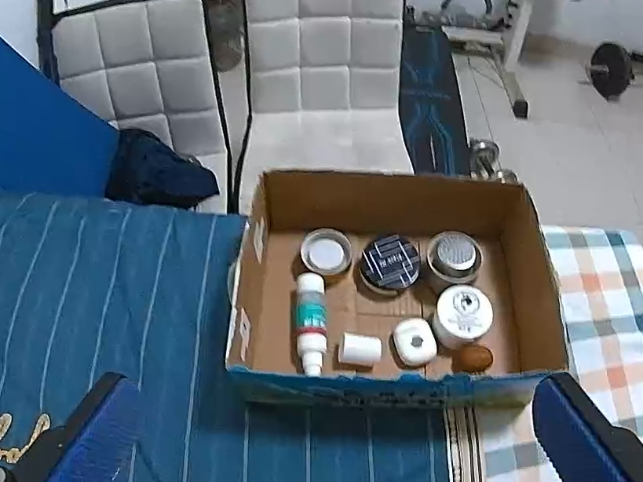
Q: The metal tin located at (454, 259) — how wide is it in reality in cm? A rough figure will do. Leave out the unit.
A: 7
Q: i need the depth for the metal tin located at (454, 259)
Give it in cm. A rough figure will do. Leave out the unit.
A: 55
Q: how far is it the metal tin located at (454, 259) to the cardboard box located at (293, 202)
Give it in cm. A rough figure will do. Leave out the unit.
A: 21
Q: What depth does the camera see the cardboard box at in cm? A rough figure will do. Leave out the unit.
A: 60
